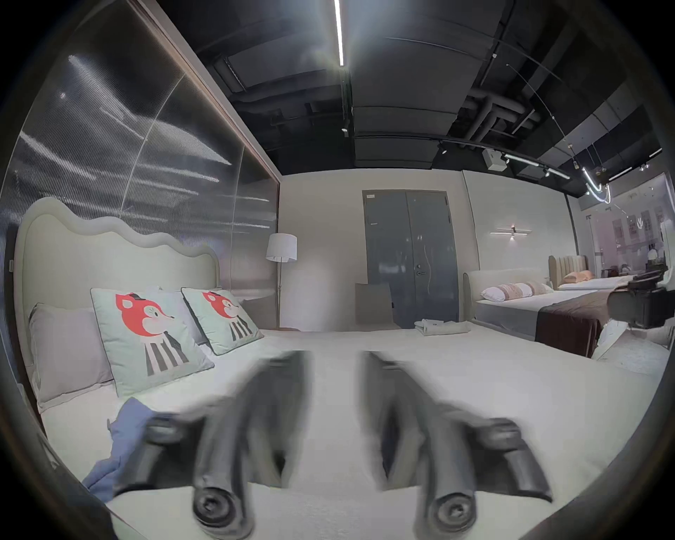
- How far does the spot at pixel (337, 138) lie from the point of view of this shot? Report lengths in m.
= 3.156
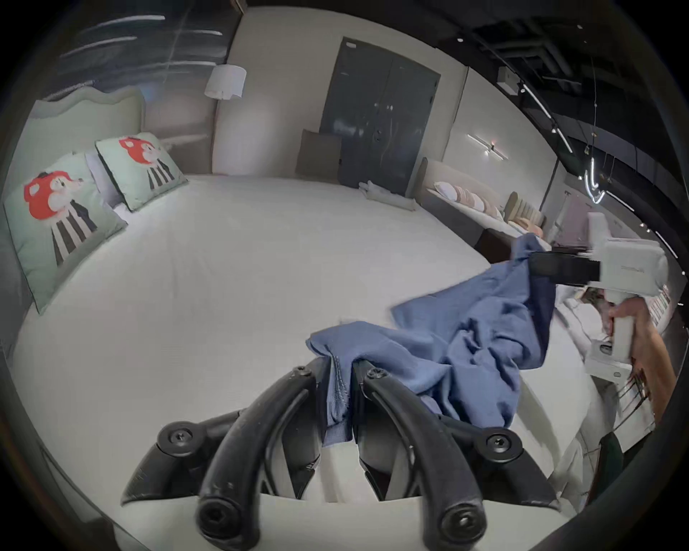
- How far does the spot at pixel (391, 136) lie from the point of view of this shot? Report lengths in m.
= 2.354
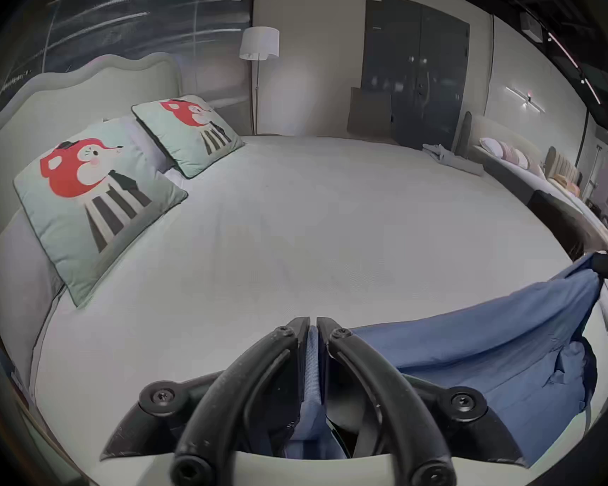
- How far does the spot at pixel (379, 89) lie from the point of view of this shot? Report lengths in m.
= 1.867
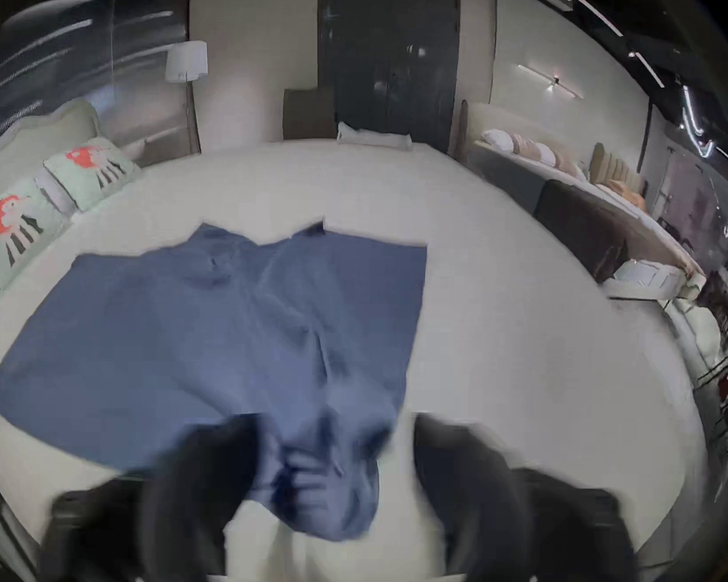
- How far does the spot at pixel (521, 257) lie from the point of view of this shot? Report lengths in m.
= 0.350
